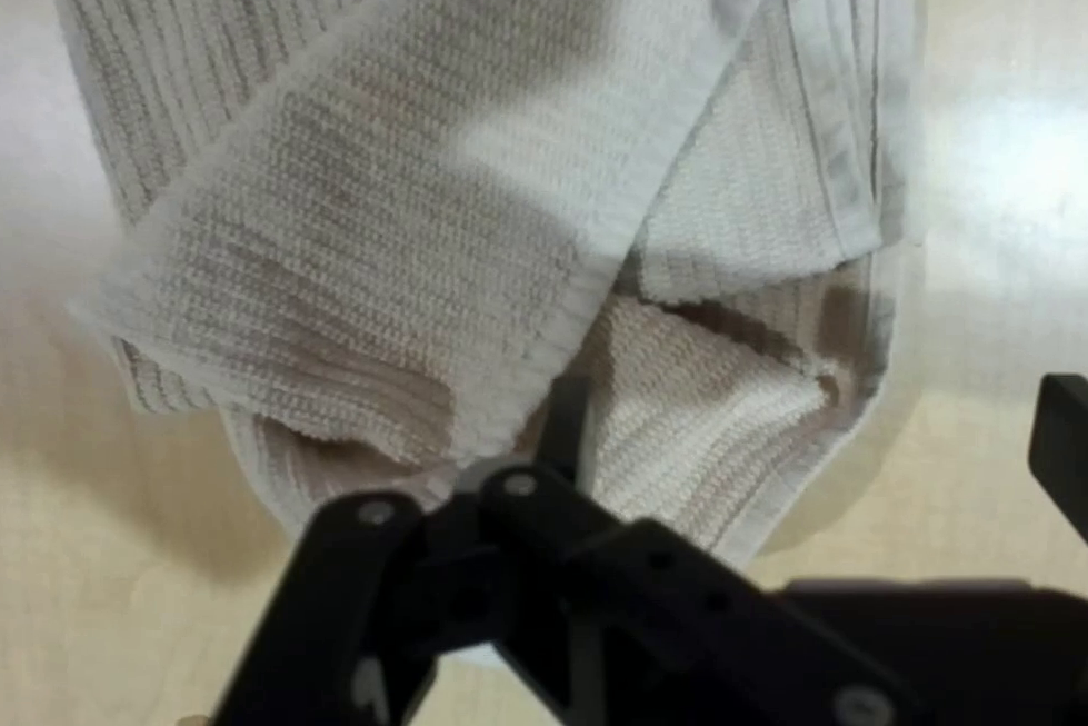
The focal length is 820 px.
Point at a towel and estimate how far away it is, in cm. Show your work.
Position in the image: (496, 151)
Opposite edges: (123, 244), (884, 244)
Span in the image = 884 - 123 = 761 px
Actual span ≈ 19.9 cm
Distance from the camera = focal length × actual span / span in the image = 820 × 19.9 / 761 = 21.4 cm
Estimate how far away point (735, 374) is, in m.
0.23
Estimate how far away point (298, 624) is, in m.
0.09
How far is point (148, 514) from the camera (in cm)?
26.6
